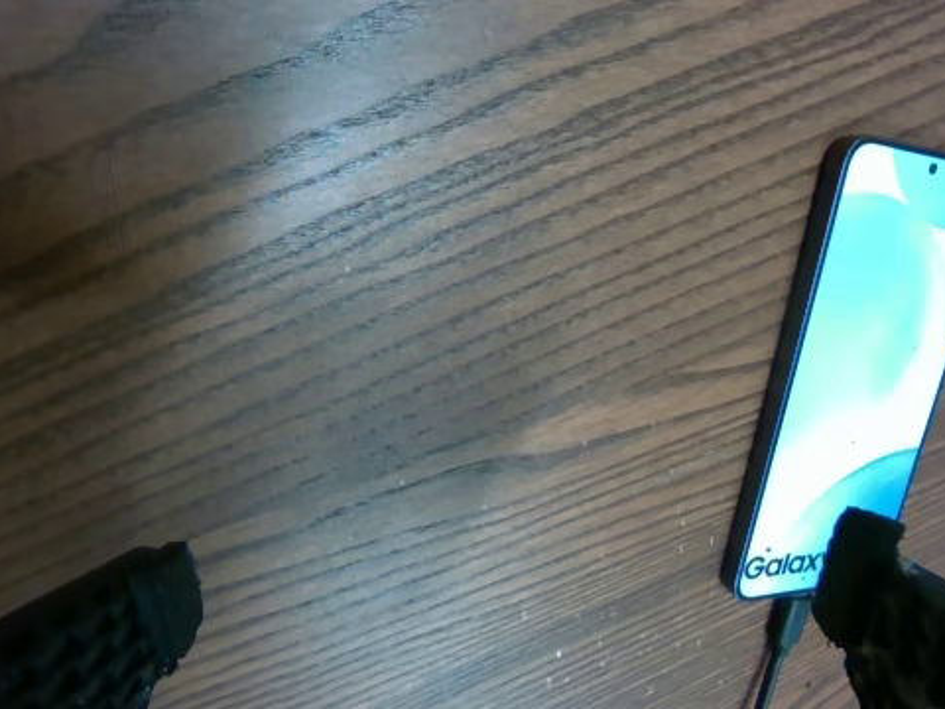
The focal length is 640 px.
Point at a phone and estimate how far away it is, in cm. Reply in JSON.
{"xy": [906, 199], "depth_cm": 19.7}
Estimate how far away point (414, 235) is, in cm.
15.3
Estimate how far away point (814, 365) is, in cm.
20.3
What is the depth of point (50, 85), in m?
0.12
